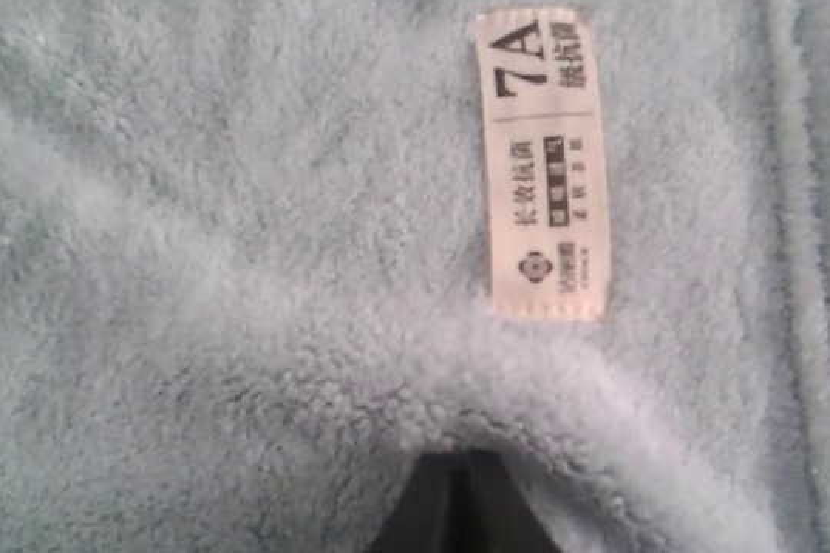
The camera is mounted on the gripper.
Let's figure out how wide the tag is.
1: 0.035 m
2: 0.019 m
2
